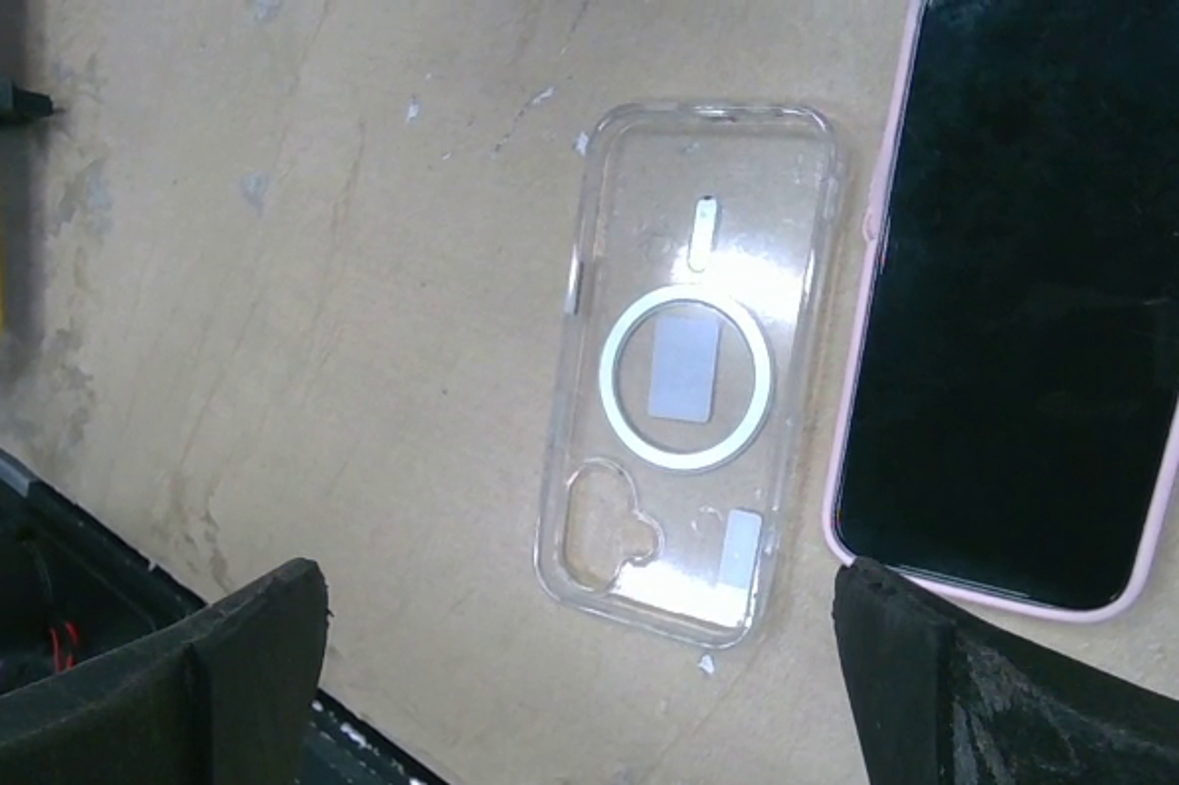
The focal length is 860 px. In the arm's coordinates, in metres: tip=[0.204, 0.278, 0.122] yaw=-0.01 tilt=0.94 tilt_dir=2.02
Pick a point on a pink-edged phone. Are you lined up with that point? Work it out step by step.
Pink-edged phone: at (1049, 297)
Where the gripper would land if it went straight down: (790, 513)
Gap right in the image: about 0.064 m
Gap up in the image: about 0.056 m
Image right, in the arm's axes = (cos(yaw), sin(yaw)) = (cos(-0.01), sin(-0.01)) = (1.000, -0.010)
Image up, in the arm's axes = (-sin(yaw), cos(yaw)) = (0.010, 1.000)
Move = gap right * image right + gap up * image up = 0.064 * (1.000, -0.010) + 0.056 * (0.010, 1.000) = (0.065, 0.055) m
Goal = tip + move = (0.204, 0.278) + (0.065, 0.055) = (0.269, 0.333) m
Length of the move = sqrt(0.065^2 + 0.055^2) = 0.085 m
Lined up (within 0.02 m)? 0.085 >= 0.02, so no
